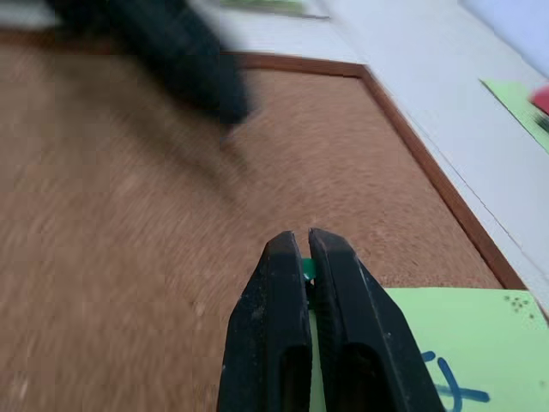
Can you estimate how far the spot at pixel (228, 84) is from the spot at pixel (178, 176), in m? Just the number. 0.052
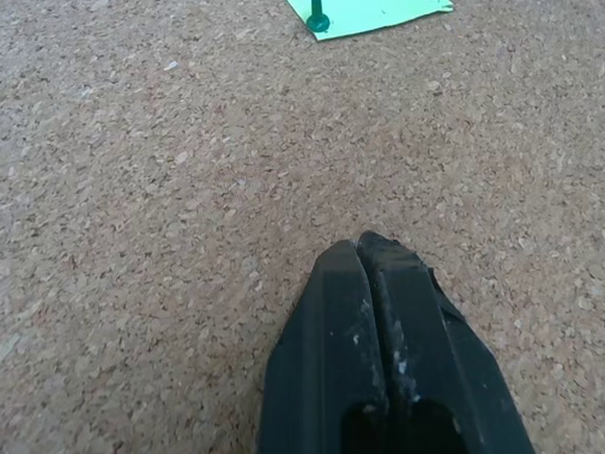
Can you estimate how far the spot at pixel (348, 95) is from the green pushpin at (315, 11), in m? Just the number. 0.032
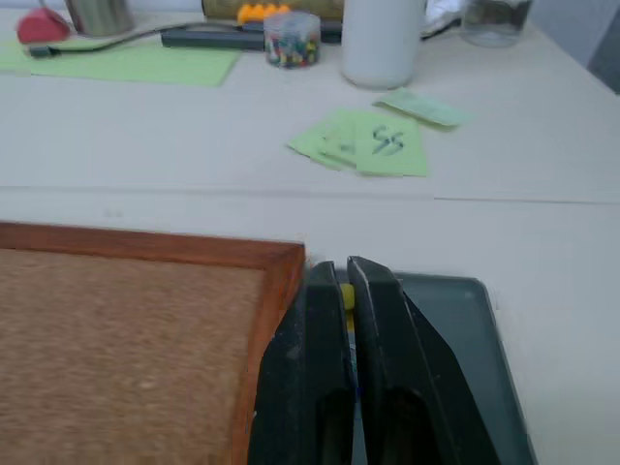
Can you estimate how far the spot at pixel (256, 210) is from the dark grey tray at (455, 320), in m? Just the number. 0.130
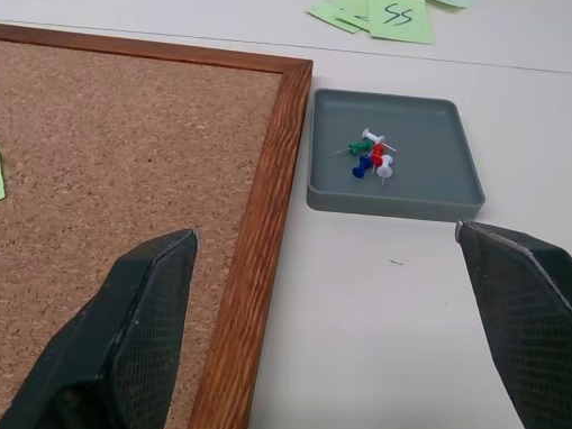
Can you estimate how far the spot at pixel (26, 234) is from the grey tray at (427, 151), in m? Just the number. 0.205
